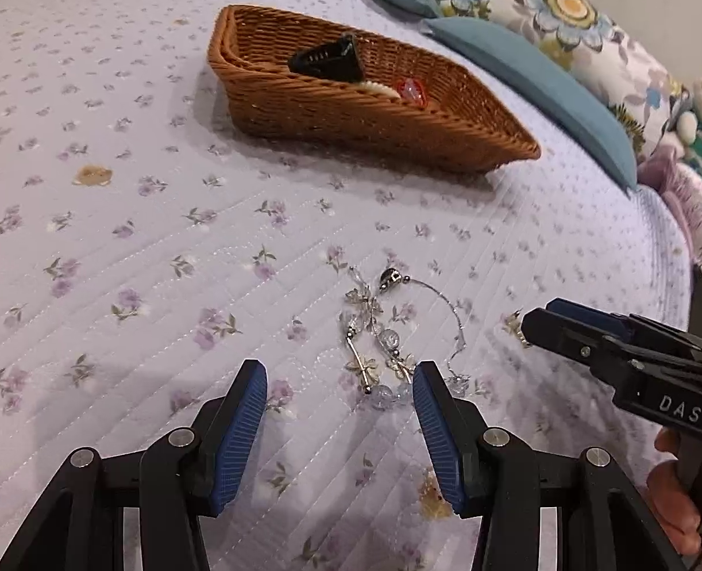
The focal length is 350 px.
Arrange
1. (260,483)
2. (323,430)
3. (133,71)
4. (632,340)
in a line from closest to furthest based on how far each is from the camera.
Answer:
1. (260,483)
2. (323,430)
3. (632,340)
4. (133,71)

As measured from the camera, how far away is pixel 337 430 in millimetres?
129

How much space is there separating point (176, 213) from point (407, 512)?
0.555 feet

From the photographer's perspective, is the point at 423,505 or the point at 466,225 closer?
the point at 423,505

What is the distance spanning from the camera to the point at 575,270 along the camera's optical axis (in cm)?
29.1

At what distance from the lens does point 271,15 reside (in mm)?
266

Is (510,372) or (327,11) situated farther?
(327,11)

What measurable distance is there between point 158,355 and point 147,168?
0.111m

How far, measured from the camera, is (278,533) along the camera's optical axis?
0.096 meters

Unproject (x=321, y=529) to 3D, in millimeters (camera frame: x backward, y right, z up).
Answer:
(-102, -10, -85)

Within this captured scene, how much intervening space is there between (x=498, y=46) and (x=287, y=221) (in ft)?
2.622

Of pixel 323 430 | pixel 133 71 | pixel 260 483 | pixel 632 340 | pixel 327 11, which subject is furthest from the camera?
pixel 327 11

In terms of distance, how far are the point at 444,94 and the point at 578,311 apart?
30.6 centimetres

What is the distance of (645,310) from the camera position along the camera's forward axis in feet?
1.052

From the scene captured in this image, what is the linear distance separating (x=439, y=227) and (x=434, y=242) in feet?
0.063

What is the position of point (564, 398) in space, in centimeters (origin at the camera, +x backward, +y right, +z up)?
(-18.4, 13.4, -7.1)

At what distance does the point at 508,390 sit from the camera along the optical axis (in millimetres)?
174

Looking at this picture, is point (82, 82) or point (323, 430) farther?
point (82, 82)

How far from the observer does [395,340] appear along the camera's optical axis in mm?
168

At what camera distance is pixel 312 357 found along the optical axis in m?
0.144

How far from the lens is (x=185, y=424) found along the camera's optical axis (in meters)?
0.106

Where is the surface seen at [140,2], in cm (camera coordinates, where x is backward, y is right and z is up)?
(-32.9, -31.4, 42.2)

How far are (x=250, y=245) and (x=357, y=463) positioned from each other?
109 mm
